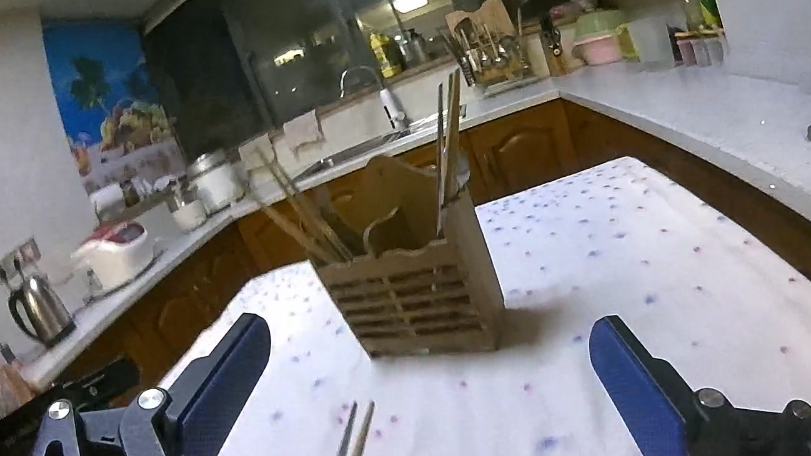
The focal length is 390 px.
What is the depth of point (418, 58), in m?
1.77
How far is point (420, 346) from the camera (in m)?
0.34
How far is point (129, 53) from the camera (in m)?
1.76
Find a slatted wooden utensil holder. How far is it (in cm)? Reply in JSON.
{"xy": [427, 299], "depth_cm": 31.5}
